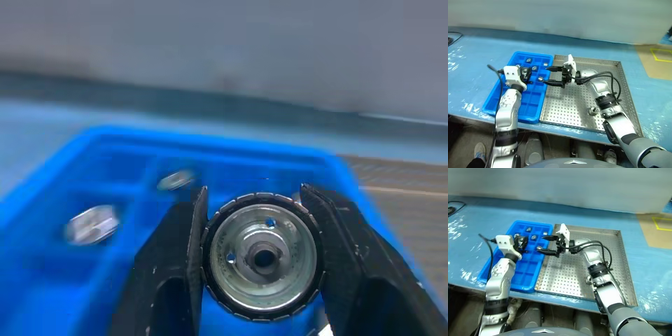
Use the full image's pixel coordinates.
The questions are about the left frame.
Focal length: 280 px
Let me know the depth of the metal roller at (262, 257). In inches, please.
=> about 3.2 inches
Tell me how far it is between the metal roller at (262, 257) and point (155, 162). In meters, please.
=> about 0.190 meters
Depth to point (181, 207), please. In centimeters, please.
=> about 8.3 centimeters
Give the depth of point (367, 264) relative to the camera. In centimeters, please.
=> about 6.1 centimeters
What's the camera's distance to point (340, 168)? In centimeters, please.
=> about 24.4 centimeters
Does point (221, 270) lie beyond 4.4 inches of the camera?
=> no
